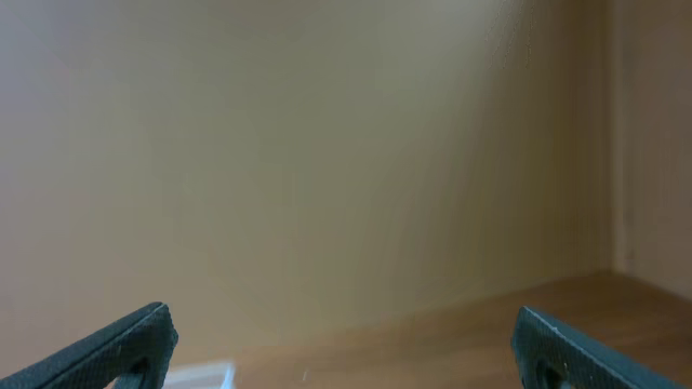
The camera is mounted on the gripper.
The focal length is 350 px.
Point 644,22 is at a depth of 57 cm.
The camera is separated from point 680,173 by 55 cm.
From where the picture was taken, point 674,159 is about 55 cm away.
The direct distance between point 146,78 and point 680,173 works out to 86 cm.
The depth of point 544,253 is 67 cm.
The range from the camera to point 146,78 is 56 cm.
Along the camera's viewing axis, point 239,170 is 60 cm out.
